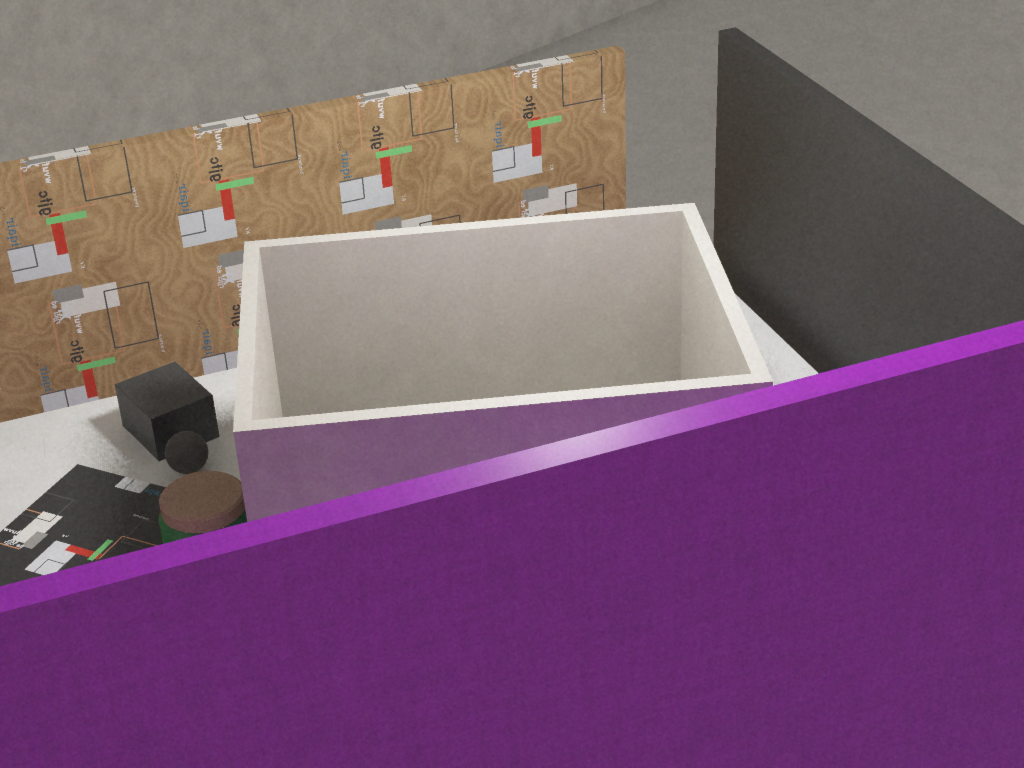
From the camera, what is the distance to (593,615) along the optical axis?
93.7cm

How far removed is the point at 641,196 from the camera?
3.981 m

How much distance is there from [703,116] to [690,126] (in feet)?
0.230

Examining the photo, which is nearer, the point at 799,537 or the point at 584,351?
the point at 799,537

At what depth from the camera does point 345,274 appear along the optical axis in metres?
1.502

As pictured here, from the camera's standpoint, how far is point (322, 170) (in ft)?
6.247

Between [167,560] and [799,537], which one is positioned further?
[799,537]

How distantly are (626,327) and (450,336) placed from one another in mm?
162

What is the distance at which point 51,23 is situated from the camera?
3.711 meters

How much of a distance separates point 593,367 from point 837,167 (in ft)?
0.974

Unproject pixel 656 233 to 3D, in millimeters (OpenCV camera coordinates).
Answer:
(129, -134, 1512)

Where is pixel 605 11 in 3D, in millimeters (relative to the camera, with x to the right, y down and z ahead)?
(272, -1082, 4931)

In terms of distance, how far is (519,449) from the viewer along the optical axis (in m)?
1.272

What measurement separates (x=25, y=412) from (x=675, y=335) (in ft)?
2.575

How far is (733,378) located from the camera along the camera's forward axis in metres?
1.269

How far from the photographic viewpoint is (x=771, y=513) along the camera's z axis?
94.9 centimetres

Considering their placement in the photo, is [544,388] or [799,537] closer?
[799,537]
